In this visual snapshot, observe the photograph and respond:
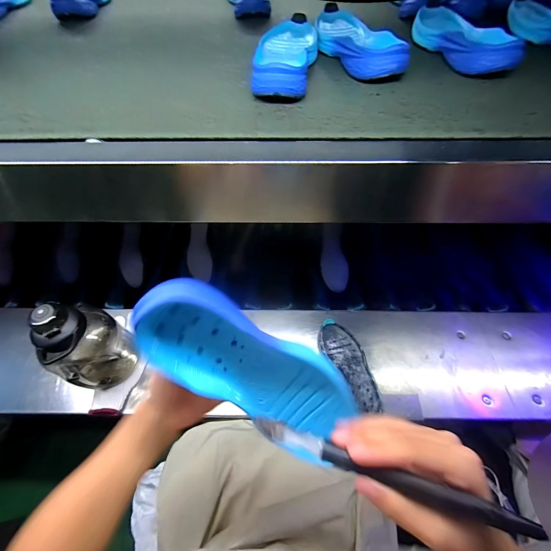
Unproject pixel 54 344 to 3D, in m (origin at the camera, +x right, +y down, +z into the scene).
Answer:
(-0.356, 0.112, 0.408)

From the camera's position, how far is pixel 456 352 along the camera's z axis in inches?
24.26

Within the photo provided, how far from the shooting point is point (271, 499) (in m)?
0.416

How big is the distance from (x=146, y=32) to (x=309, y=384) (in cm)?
74.0

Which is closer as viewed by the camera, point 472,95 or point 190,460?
point 472,95

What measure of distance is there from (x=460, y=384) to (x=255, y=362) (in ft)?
1.821

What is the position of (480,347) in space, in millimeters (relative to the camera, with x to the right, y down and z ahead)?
(479, 170, 630)

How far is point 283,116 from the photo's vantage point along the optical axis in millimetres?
367

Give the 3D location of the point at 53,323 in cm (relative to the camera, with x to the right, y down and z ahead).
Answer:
(-35.6, 7.8, 40.7)

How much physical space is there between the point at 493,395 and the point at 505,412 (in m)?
0.036

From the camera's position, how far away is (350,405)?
262mm

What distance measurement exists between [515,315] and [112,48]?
1.091 m

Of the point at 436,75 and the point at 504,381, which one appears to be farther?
the point at 504,381

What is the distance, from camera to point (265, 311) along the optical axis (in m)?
0.657

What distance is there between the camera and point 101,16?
0.599 m

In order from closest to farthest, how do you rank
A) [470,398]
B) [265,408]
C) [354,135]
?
[265,408] < [354,135] < [470,398]

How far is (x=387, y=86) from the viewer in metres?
0.420

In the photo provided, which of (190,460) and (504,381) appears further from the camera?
(504,381)

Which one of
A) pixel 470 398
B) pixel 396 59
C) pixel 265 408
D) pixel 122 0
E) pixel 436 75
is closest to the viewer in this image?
pixel 265 408

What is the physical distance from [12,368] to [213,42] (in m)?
0.929

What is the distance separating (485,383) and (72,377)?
83.4 cm

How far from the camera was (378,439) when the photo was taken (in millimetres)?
184

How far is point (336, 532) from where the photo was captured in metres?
0.390
